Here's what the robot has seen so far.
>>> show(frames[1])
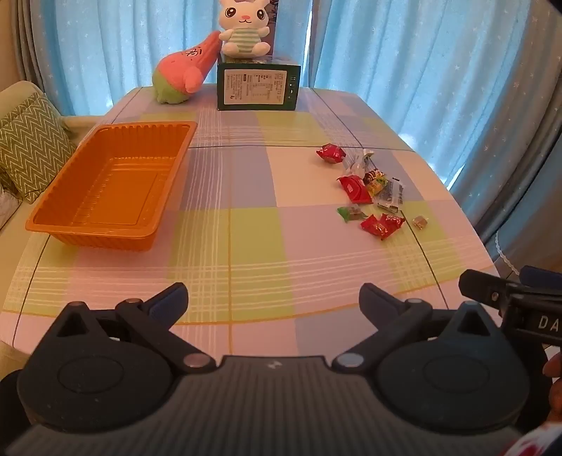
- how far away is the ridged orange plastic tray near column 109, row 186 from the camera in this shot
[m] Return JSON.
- {"result_m": 0.392}
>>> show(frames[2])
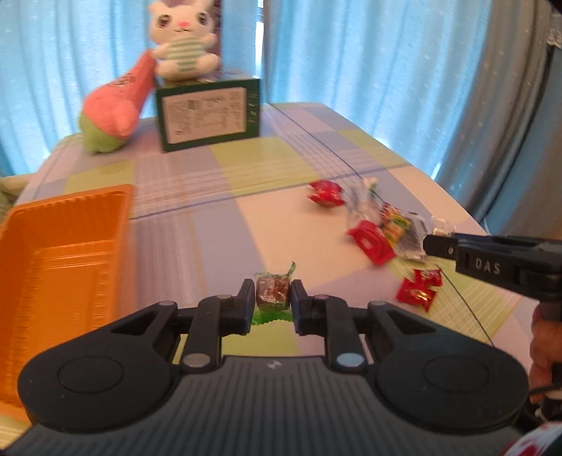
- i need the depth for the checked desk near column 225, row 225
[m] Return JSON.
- {"result_m": 0.338}
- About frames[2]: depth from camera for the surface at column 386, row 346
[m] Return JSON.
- {"result_m": 0.069}
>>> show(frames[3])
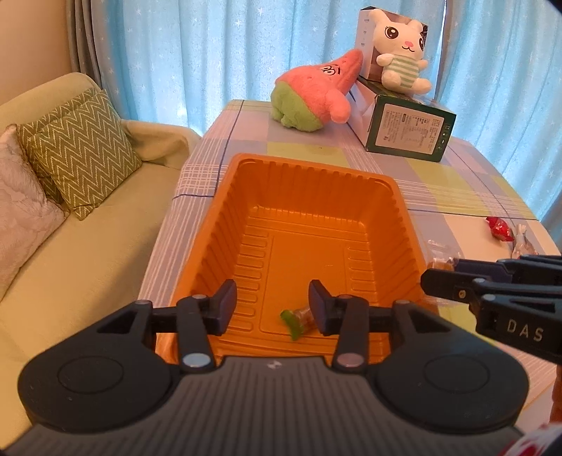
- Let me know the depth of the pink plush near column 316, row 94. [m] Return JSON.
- {"result_m": 0.482}
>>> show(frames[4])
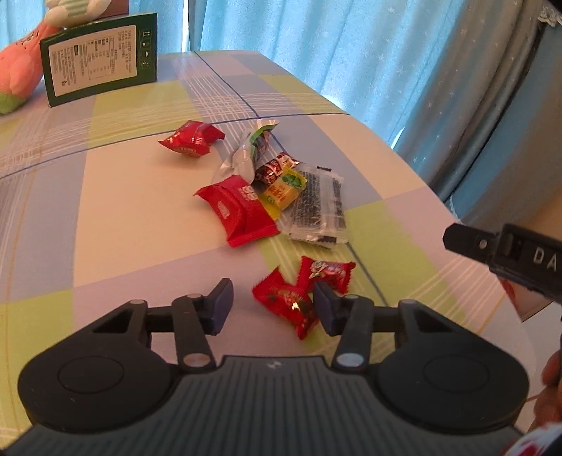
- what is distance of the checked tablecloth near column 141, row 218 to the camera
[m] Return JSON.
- {"result_m": 0.196}
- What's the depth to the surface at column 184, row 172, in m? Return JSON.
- {"result_m": 0.240}
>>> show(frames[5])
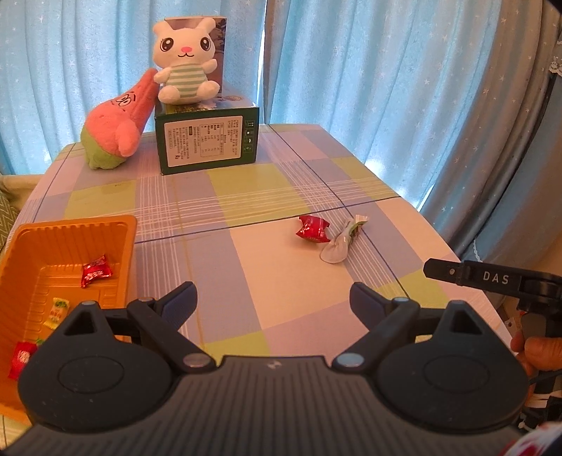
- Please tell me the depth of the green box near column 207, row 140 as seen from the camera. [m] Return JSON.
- {"result_m": 0.485}
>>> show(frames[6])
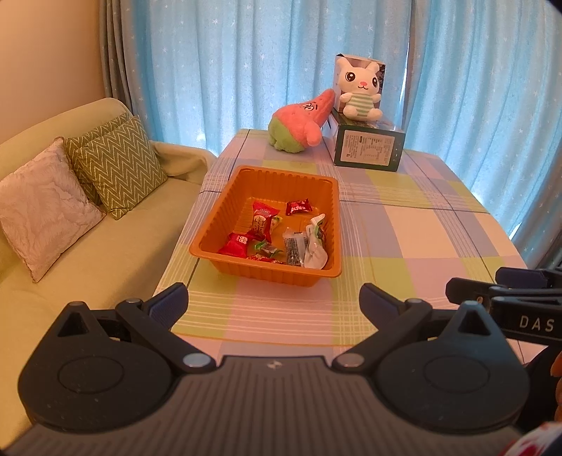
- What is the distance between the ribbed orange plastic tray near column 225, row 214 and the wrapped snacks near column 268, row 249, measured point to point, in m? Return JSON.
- {"result_m": 0.100}
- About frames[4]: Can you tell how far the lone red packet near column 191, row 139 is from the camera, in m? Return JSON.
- {"result_m": 0.231}
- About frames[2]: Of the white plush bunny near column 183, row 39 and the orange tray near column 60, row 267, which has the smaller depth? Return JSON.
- {"result": "orange tray"}
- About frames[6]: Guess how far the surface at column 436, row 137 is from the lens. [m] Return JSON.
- {"result_m": 0.899}
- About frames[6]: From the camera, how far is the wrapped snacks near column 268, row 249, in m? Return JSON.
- {"result_m": 0.435}
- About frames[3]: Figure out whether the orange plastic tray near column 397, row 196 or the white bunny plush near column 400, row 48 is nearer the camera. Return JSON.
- {"result": "orange plastic tray"}
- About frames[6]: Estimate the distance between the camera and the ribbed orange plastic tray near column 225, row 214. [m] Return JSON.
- {"result_m": 0.460}
